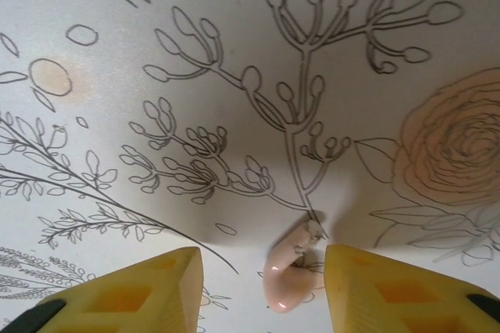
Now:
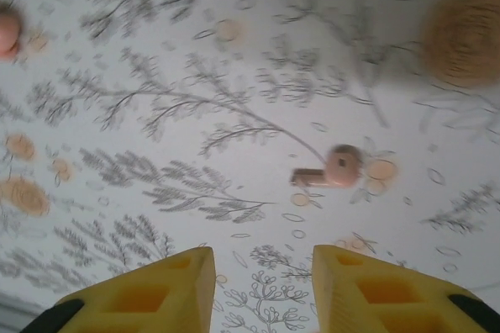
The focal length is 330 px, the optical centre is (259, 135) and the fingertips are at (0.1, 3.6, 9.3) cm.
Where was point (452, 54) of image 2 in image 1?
[441, 161]
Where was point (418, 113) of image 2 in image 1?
[378, 228]
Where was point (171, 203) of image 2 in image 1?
[8, 291]
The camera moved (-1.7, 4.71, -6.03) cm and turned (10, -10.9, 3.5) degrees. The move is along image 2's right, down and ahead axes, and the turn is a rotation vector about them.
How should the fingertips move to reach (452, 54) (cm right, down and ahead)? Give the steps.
In image 1: (441, 161)
Lens distortion: small
Without the rotation = (441, 161) rotated by (-10, 10.9, -3.5) degrees = (545, 213)
Parallax in y = 213 - 54 = 159 px
Pixels from centre = 213 - 135 = 78 px
Depth = (focal length · move down - pixels from centre · move ahead) / parallax = (330 · 4.71 - 78 · (-6.03)) / 159 = (1554.3 - (-470.34)) / 159 = 2024.64 / 159 = 12.7 cm
Right of the camera = (x - centre x) · depth / focal length = (452 - 259) · 12.7 / 330 = 7.4 cm
Down from the camera = (y - centre y) · depth / focal length = (54 - 135) · 12.7 / 330 = -3.1 cm
Offset = (right, down, depth) - fingertips = (7.4, -3.1, 12.7) - (0.1, 3.6, 9.3) = (7.3, -6.7, 3.4) cm
Between the fingers? no
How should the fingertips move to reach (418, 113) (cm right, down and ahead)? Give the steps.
In image 1: (378, 228)
Lens distortion: small
Without the rotation = (378, 228) rotated by (-10, 10.9, -3.5) degrees = (476, 296)
Parallax in y = 296 - 113 = 183 px
Pixels from centre = 296 - 135 = 161 px
Depth = (focal length · move down - pixels from centre · move ahead) / parallax = (330 · 4.71 - 161 · (-6.03)) / 183 = (1554.3 - (-970.83)) / 183 = 2525.13 / 183 = 13.8 cm
Right of the camera = (x - centre x) · depth / focal length = (418 - 259) · 13.8 / 330 = 6.6 cm
Down from the camera = (y - centre y) · depth / focal length = (113 - 135) · 13.8 / 330 = -0.9 cm
Offset = (right, down, depth) - fingertips = (6.6, -0.9, 13.8) - (0.1, 3.6, 9.3) = (6.5, -4.5, 4.5) cm
Between the fingers? no
